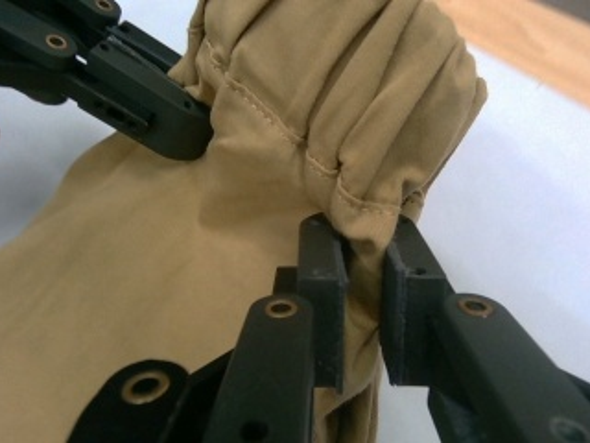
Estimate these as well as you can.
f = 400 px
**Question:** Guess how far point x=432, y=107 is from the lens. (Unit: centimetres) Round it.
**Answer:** Close to 8cm.

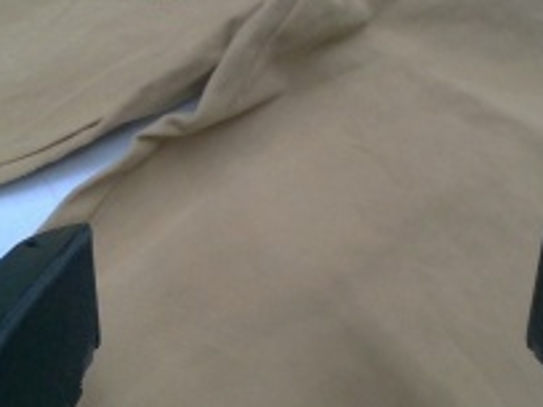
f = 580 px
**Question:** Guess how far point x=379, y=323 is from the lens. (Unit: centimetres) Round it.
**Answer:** Close to 15cm.

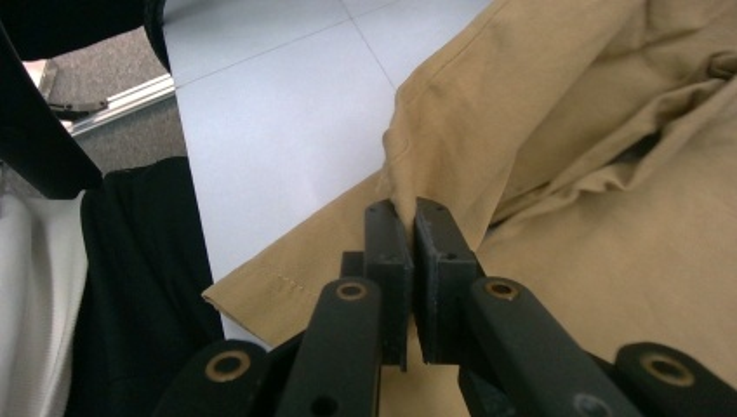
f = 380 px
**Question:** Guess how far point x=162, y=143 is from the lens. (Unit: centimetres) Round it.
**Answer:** Close to 102cm.

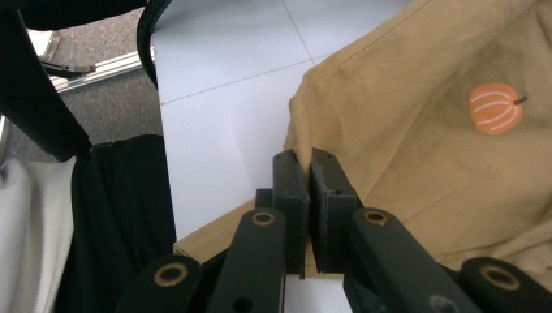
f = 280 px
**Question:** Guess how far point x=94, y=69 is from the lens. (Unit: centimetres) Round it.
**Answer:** Close to 107cm.

